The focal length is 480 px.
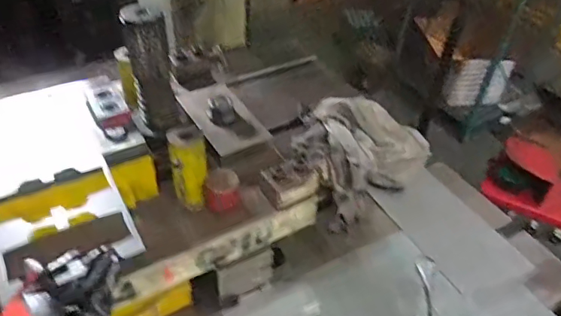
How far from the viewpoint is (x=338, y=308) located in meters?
0.633

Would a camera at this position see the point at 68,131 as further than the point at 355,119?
No

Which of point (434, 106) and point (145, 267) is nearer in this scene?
point (145, 267)

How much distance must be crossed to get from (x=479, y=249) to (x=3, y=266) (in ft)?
2.026

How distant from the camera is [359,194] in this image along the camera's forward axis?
2.580 feet

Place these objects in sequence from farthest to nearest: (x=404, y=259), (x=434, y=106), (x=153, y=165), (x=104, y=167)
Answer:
(x=434, y=106) > (x=404, y=259) > (x=153, y=165) > (x=104, y=167)

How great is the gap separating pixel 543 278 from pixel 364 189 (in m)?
0.295

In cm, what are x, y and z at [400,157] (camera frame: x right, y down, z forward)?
(20.5, -0.1, 82.0)

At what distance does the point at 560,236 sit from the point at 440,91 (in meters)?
1.510

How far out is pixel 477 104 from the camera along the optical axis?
7.943ft

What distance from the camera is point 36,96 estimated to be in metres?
0.598

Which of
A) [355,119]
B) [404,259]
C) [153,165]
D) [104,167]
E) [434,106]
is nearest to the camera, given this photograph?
[104,167]

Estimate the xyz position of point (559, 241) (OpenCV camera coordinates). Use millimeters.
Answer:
(686, 204, 1177)

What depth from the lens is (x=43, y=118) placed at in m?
0.565

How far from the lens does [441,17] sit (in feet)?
8.086

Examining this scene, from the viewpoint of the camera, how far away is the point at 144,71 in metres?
0.560

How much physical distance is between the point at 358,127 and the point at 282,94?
0.233 meters

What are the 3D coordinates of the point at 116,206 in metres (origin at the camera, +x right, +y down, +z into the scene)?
(-0.162, 0.048, 0.474)

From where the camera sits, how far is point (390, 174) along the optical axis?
0.806 metres

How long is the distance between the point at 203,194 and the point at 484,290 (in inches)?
16.11

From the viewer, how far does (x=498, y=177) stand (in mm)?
1189

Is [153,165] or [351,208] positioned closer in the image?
[153,165]

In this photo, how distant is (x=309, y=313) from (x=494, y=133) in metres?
2.247
